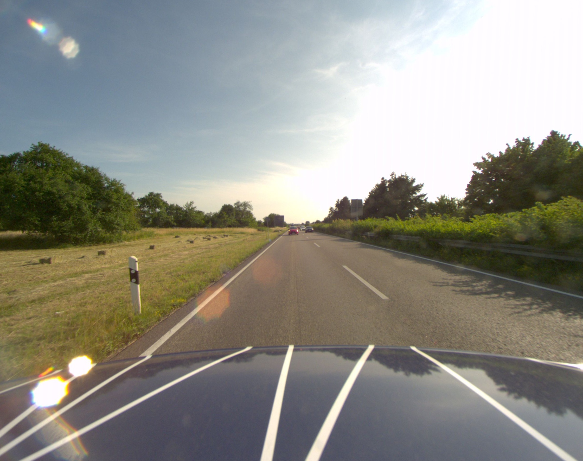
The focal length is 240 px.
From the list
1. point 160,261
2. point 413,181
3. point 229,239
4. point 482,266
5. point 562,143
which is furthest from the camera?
point 413,181

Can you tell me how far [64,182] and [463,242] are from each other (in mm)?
31208

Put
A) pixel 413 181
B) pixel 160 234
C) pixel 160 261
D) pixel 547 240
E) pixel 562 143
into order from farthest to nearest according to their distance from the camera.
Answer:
pixel 413 181 > pixel 160 234 > pixel 562 143 > pixel 160 261 > pixel 547 240

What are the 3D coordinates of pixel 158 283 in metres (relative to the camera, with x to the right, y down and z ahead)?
(-4.36, 1.74, 7.79)

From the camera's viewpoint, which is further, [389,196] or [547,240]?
[389,196]

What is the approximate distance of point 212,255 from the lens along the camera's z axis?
53.5ft

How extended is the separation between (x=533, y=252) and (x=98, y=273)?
53.0ft

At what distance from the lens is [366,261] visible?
10.3 meters

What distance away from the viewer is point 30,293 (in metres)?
7.42

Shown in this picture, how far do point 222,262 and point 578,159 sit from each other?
98.5 ft

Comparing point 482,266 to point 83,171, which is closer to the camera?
point 482,266

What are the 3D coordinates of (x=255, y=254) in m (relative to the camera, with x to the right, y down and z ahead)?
(-2.22, 1.46, 14.74)

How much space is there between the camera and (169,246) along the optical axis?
2453 centimetres

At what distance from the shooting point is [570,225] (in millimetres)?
6087

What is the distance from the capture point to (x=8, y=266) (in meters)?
12.2

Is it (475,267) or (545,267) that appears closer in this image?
(545,267)

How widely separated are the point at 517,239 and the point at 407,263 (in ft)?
11.1

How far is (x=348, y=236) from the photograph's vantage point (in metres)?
25.7

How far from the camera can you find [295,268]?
9.22m

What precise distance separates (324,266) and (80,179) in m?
28.8

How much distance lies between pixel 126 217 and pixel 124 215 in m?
0.29

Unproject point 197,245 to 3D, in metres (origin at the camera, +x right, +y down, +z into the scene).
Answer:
(-9.69, 1.59, 24.56)

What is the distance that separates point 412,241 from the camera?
518 inches
